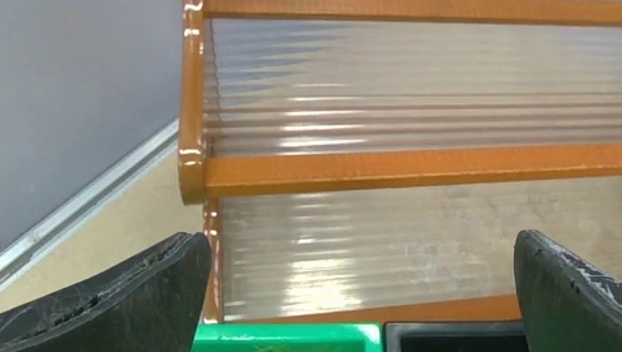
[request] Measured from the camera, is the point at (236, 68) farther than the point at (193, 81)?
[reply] Yes.
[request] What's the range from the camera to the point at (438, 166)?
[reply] 29 cm.
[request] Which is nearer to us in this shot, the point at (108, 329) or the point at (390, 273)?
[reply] The point at (108, 329).
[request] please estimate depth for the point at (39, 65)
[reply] 39 cm.
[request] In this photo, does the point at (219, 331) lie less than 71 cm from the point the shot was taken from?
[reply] Yes.
